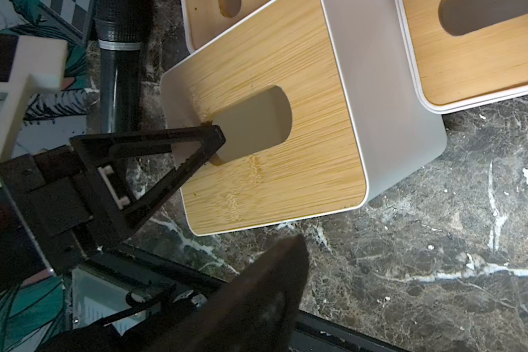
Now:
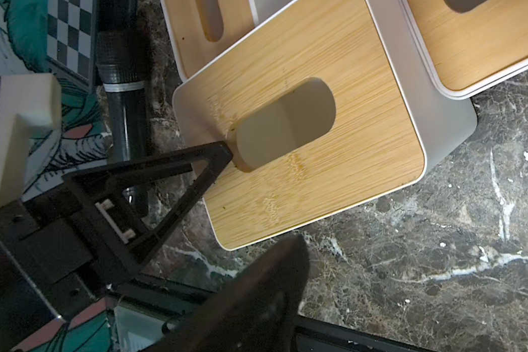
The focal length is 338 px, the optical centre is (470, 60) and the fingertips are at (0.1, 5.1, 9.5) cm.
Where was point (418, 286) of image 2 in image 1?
[401, 285]
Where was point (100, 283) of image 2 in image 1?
[92, 243]
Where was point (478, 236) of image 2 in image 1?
[468, 243]
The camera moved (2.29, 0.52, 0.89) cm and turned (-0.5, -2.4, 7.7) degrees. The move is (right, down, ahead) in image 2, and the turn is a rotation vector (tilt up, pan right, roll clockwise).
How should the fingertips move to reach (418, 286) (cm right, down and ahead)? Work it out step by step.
In image 1: (401, 285)
Lens distortion: small, but non-square pixels can throw off triangulation
Depth ≈ 31.6 cm
Right of the camera ≈ -4.8 cm
Down from the camera ≈ 19.6 cm
From the fingertips = (right, down, depth) - fingertips = (-4.8, 19.6, 31.6) - (0.1, 5.1, 9.5) = (-4.9, 14.5, 22.1) cm
Would the fingertips close on that exact spot? no
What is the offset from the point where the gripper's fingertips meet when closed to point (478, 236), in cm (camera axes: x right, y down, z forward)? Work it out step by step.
In image 1: (468, 243)
Lens distortion: small, but non-square pixels can throw off triangulation
Depth ≈ 29.0 cm
Right of the camera ≈ 0.7 cm
Down from the camera ≈ 14.0 cm
From the fingertips = (right, down, depth) - fingertips = (0.7, 14.0, 29.0) - (0.1, 5.1, 9.5) = (0.6, 8.9, 19.5) cm
Would the fingertips close on that exact spot? no
